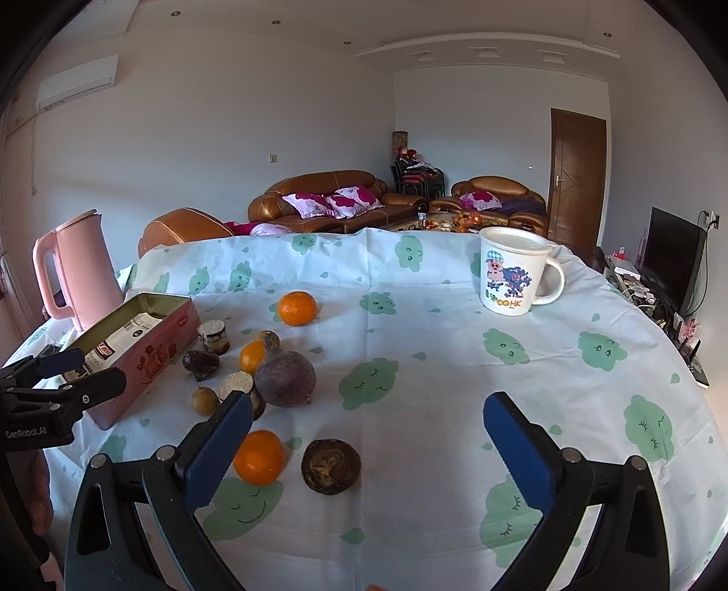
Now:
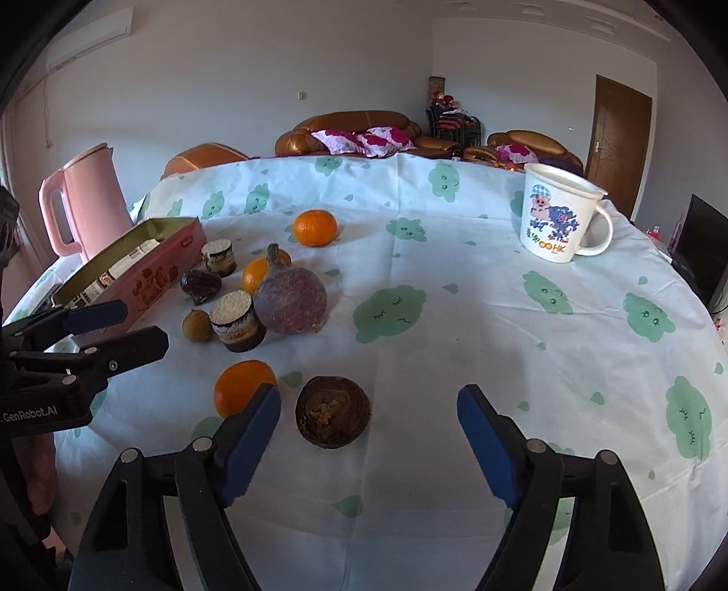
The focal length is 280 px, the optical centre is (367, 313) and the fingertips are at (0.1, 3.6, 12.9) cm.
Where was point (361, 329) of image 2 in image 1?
[346, 399]
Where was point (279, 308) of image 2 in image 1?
[278, 387]
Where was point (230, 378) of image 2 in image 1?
[246, 447]
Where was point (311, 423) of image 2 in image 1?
[315, 475]
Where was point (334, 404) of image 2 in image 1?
[332, 460]
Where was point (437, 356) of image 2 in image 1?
[411, 415]
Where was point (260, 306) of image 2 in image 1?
[262, 385]
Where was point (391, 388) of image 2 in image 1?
[376, 444]
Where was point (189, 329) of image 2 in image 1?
[199, 404]
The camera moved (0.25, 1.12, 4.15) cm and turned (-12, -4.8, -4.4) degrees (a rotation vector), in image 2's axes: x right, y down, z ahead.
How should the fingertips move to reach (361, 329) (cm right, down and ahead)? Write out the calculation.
Match in image 1: (346, 399)
Lens distortion: small
Without the rotation = (346, 399) rotated by (12, 4.8, 4.4) degrees = (366, 337)
Shift in y = 337 - 329 = 8 px, too small to triangulate
Depth ≈ 19.3 cm
Right of the camera = (x - centre x) · depth / focal length = (361 - 367) · 19.3 / 280 = -0.4 cm
Down from the camera = (y - centre y) · depth / focal length = (329 - 313) · 19.3 / 280 = 1.1 cm
Offset = (right, down, depth) - fingertips = (-0.4, 1.1, 19.3) - (0.1, 3.6, 12.9) = (-0.5, -2.5, 6.4) cm
Between the fingers? no
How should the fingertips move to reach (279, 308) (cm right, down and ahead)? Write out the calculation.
Match in image 1: (278, 387)
Lens distortion: too large to triangulate
Depth ≈ 16.1 cm
Right of the camera ≈ -5.3 cm
Down from the camera ≈ -0.3 cm
Offset = (right, down, depth) - fingertips = (-5.3, -0.3, 16.1) - (0.1, 3.6, 12.9) = (-5.4, -3.9, 3.2) cm
Between the fingers? no
